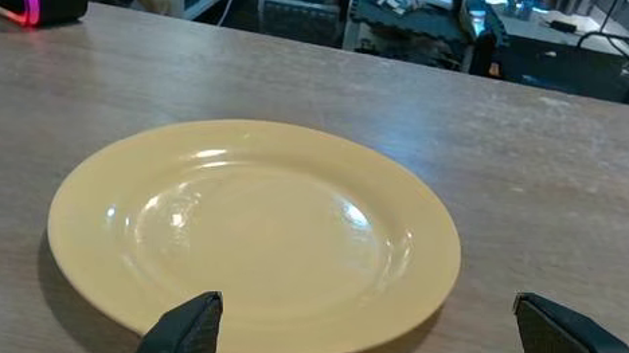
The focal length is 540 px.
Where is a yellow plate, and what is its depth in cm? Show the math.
Pixel: (328, 250)
Endpoints: (48, 230), (460, 251)
Apparent size = √((460 − 48)² + (251 − 230)²) = 413 px
Physical size ≈ 19.2 cm
Distance = focal length × physical size / apparent size = 540 × 19.2 / 413 = 25.1 cm
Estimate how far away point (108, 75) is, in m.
0.45
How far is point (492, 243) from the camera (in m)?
0.32
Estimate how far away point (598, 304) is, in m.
0.29
